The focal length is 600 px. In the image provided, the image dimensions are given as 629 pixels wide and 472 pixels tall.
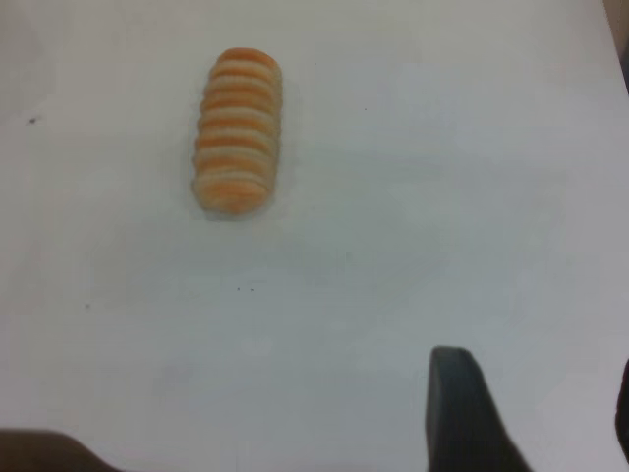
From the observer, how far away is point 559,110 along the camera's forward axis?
0.532 m

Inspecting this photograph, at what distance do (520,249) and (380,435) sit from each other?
0.183 meters

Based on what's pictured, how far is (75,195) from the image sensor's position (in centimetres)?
47.3

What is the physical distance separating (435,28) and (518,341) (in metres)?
0.305

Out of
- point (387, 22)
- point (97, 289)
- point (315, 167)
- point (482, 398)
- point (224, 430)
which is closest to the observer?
point (482, 398)

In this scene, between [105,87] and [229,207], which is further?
[105,87]

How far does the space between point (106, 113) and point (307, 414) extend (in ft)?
0.982

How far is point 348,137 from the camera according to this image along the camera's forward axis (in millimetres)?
510

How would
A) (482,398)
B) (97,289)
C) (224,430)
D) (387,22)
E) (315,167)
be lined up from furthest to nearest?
(387,22), (315,167), (97,289), (224,430), (482,398)

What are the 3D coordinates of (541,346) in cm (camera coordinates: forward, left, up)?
(43.8, -16.8, -7.7)

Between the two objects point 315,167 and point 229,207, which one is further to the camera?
point 315,167

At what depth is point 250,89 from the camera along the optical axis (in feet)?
1.543

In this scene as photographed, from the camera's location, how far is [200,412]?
40.6cm

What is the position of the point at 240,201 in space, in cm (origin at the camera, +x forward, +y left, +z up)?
(44.6, 5.2, 3.0)

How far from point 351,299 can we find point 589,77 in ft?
1.026

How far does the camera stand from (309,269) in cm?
45.5

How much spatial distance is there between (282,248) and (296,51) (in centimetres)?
19.8

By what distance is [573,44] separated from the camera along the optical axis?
56.6cm

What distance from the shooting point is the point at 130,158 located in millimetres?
490

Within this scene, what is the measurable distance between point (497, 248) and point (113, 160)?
31.5 centimetres

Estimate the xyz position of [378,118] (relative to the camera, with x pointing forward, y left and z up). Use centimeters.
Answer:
(52.0, -6.0, 10.6)

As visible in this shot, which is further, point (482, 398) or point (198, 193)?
point (198, 193)

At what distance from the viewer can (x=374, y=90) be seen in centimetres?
53.2
